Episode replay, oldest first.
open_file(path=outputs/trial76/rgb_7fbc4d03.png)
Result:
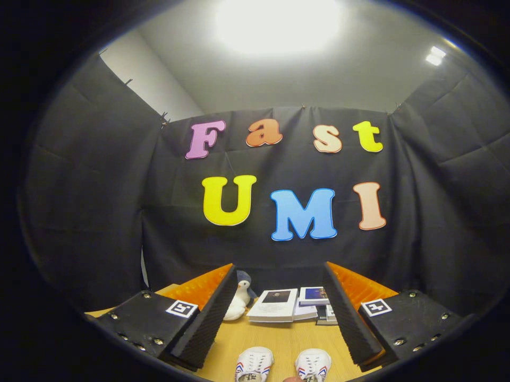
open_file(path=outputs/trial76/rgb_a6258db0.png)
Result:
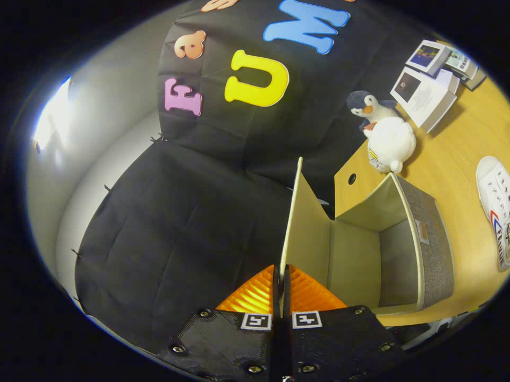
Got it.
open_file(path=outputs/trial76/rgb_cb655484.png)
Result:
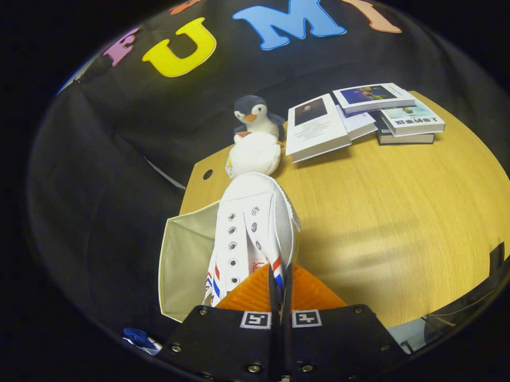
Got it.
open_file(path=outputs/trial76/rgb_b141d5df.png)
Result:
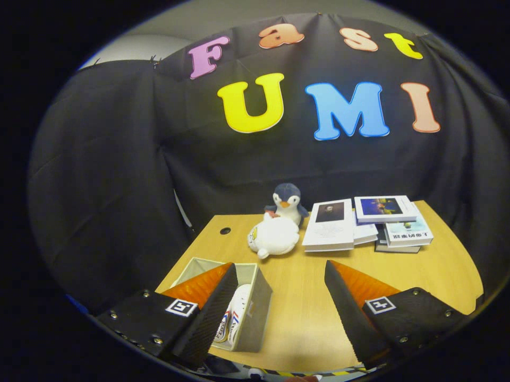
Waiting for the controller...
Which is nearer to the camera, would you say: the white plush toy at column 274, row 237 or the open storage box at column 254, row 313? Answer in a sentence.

The open storage box is the nearer one.

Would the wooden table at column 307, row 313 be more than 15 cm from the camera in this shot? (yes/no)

Yes

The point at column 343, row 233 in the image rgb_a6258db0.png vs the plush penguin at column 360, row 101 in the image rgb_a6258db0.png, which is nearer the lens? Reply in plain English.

Should be the point at column 343, row 233 in the image rgb_a6258db0.png.

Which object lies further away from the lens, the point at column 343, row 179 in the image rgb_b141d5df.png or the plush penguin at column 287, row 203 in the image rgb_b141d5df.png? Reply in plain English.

Farther: the point at column 343, row 179 in the image rgb_b141d5df.png

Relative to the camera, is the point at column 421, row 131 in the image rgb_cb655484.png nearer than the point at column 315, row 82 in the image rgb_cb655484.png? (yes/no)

Yes

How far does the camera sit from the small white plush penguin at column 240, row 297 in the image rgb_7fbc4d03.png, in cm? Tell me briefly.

Somewhere near 59.0 cm.

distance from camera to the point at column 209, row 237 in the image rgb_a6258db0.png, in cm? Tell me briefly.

Roughly 81.0 cm.

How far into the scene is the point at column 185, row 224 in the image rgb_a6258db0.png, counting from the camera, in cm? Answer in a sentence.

It's 82.1 cm away.

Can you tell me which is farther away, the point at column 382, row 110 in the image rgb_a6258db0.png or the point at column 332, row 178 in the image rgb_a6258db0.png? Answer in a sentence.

It would be the point at column 332, row 178 in the image rgb_a6258db0.png.

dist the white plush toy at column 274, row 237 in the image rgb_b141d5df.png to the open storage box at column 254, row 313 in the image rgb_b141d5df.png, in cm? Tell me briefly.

About 30.4 cm apart.

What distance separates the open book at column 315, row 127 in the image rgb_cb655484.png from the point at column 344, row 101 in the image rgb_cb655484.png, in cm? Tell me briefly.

Roughly 14.8 cm in a straight line.

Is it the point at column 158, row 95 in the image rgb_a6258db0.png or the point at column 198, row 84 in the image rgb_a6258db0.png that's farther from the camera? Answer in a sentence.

The more distant is the point at column 158, row 95 in the image rgb_a6258db0.png.

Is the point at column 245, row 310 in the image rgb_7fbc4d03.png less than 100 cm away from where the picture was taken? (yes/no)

Yes

